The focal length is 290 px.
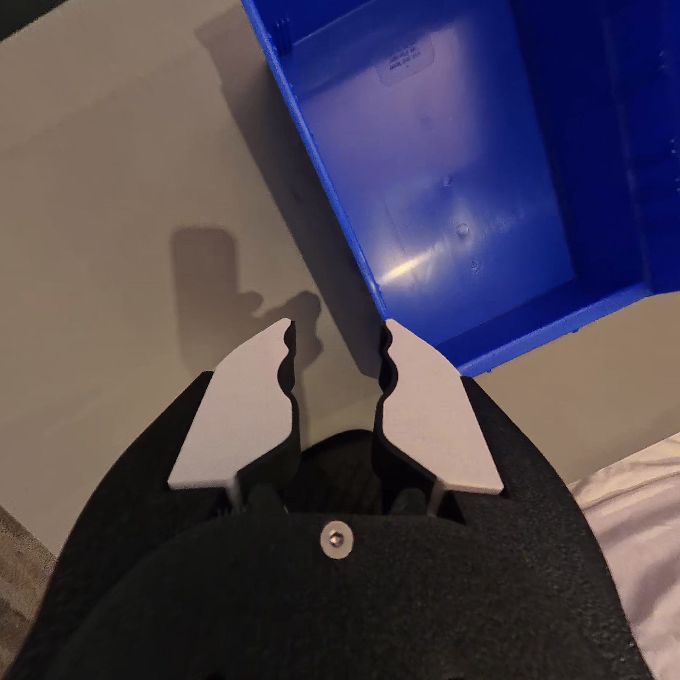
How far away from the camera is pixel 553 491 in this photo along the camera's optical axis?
6.2 centimetres

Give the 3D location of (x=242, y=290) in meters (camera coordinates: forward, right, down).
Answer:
(0.248, -0.084, -0.043)

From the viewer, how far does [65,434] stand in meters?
0.267

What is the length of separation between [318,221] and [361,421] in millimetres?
192

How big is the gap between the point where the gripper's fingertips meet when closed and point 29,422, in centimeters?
31.8

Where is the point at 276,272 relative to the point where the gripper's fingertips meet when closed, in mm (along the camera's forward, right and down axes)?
(102, -54, -50)

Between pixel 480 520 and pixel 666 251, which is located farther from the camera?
pixel 666 251

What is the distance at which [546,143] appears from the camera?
23.6 cm

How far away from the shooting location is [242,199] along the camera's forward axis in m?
0.230

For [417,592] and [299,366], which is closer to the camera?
[417,592]

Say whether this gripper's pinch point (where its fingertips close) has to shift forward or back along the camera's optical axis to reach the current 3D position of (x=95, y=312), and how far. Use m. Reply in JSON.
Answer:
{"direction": "forward", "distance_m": 0.098}

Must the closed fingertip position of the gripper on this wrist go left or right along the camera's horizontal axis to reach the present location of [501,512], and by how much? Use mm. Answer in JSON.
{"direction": "right", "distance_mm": 34}

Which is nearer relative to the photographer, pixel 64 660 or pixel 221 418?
pixel 64 660

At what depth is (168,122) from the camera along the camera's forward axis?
0.700 ft

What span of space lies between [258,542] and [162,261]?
9.90 inches

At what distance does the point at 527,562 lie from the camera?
0.166 feet

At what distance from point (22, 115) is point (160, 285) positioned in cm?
14.3

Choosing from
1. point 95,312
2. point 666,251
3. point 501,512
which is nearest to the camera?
point 501,512

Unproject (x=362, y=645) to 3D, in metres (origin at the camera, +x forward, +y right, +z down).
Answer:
(0.039, 0.003, 0.041)

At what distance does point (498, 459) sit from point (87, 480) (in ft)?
1.222

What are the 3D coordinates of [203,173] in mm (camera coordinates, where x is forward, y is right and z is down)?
(223, -107, -130)

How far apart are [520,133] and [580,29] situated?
5.9cm

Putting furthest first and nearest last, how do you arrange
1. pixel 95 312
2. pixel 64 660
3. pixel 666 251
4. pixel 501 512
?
pixel 95 312 → pixel 666 251 → pixel 501 512 → pixel 64 660

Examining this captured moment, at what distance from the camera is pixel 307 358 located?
0.267 m

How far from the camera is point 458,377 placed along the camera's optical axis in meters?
0.093

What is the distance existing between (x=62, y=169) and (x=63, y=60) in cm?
7.1

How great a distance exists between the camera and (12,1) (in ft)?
0.623
